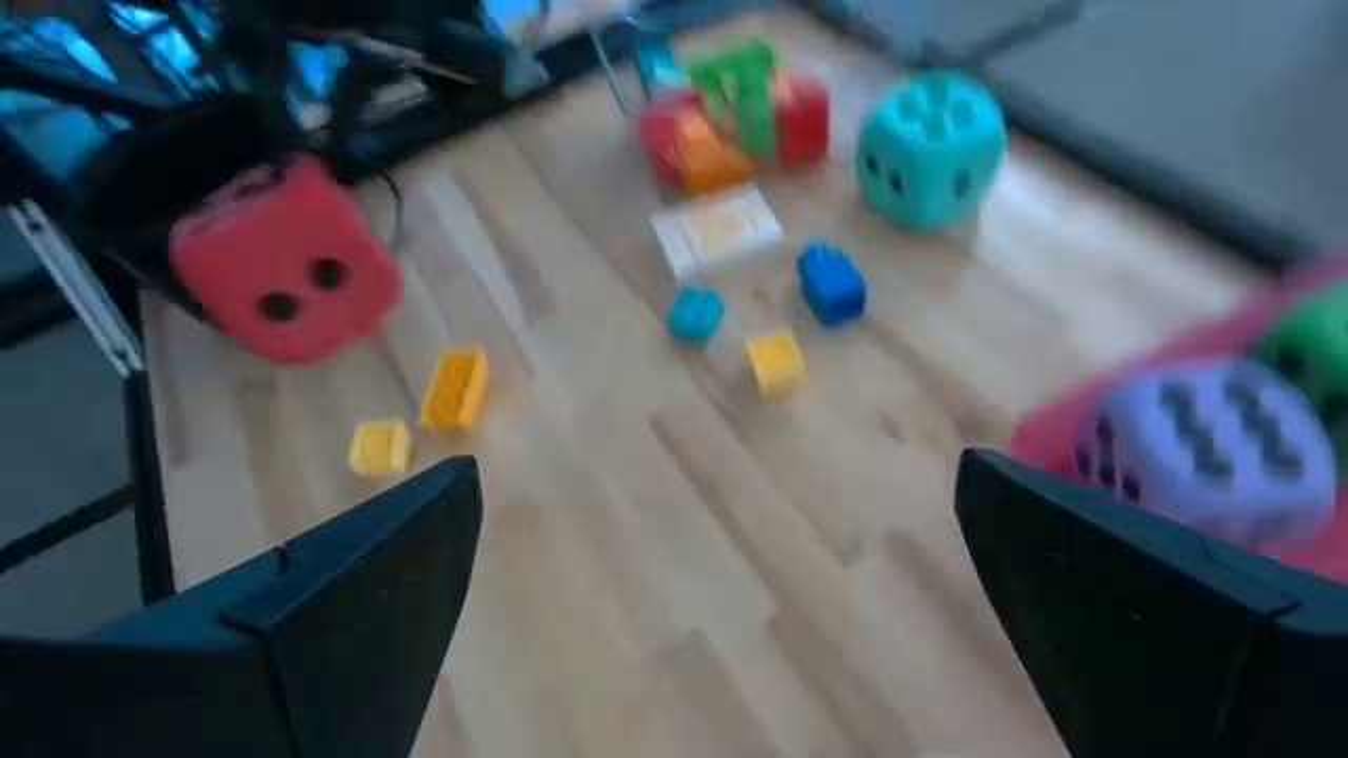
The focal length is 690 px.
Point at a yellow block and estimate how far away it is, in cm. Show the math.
Pixel: (456, 390)
Edge pixels: (430, 382), (483, 396)
Size in the image = √((483 - 430)² + (396 - 382)²) = 55 px
Actual size ≈ 4.1 cm
Depth = focal length × actual size / size in the image = 690 × 4.1 / 55 = 51.4 cm
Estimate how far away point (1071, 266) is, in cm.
49.2
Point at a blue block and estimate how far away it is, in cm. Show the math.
Pixel: (830, 276)
Edge pixels: (811, 243), (850, 320)
Size in the image = √((850 - 811)² + (320 - 243)²) = 86 px
Actual size ≈ 6.3 cm
Depth = focal length × actual size / size in the image = 690 × 6.3 / 86 = 50.5 cm
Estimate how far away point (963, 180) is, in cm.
49.8
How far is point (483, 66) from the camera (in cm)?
37.2
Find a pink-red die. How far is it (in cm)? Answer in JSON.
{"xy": [283, 264], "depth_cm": 32.1}
